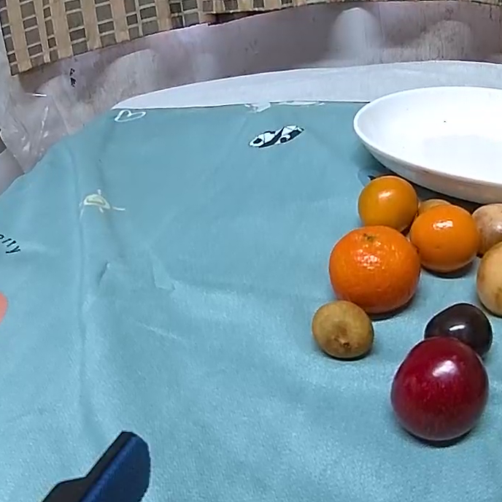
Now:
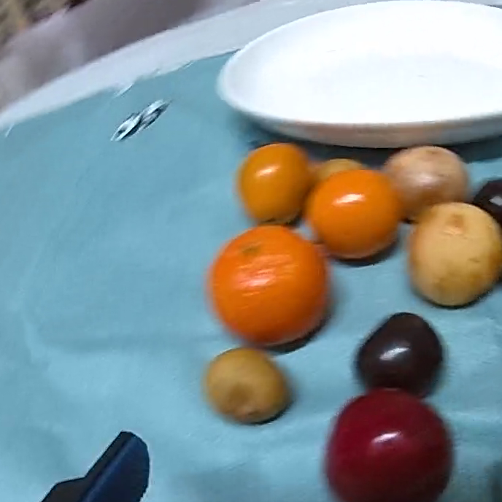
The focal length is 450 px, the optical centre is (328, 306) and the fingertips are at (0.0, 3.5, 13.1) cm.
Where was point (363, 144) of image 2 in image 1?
[459, 195]
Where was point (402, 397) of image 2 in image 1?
[461, 345]
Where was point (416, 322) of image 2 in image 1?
[476, 311]
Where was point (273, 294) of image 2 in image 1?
[380, 269]
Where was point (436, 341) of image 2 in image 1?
[488, 328]
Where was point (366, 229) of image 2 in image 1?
[451, 248]
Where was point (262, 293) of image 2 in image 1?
[372, 266]
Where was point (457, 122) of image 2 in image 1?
out of view
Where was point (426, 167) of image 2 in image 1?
out of view
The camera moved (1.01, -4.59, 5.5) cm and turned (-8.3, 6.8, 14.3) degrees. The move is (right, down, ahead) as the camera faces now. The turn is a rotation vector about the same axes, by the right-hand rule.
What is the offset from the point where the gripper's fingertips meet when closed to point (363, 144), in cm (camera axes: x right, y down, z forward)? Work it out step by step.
Match in image 1: (459, 195)
Lens distortion: small
Without the rotation = (459, 195) rotated by (8.3, -6.8, -14.3) degrees = (368, 103)
Disparity in y = 103 − 144 = -41 px
Pixels from centre = 103 − 306 = -203 px
Depth = (focal length × move down − pixels from centre × move ahead) / disparity = (450 × (-4.59) − (-203) × 5.5) / (-41) = (-2065.5 − (-1116.5)) / (-41) = -949 / (-41) = 23.1 cm
Right of the camera ≈ 1.9 cm
Down from the camera ≈ -8.8 cm
From the fingertips = (right, down, depth) − fingertips = (1.9, -8.8, 23.1) − (0.0, 3.5, 13.1) = (1.9, -12.3, 10.0) cm
If I closed now, would that point be between the fingertips? no
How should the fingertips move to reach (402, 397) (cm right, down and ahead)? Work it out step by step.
Match in image 1: (461, 345)
Lens distortion: small
Without the rotation = (461, 345) rotated by (8.3, -6.8, -14.3) degrees = (403, 253)
Disparity in y = 253 − 397 = -144 px
Pixels from centre = 253 − 306 = -53 px
Depth = (focal length × move down − pixels from centre × move ahead) / disparity = (450 × (-4.59) − (-53) × 5.5) / (-144) = (-2065.5 − (-291.5)) / (-144) = -1774 / (-144) = 12.3 cm
Right of the camera = (x − centre x) × depth / focal length = (402 − 328) × 12.3 / 450 = 2.0 cm
Down from the camera = (y − centre y) × depth / focal length = (397 − 306) × 12.3 / 450 = 2.5 cm
From the fingertips = (right, down, depth) − fingertips = (2.0, 2.5, 12.3) − (0.0, 3.5, 13.1) = (2.0, -1.0, -0.8) cm
If I closed now, would that point be between the fingertips? maybe
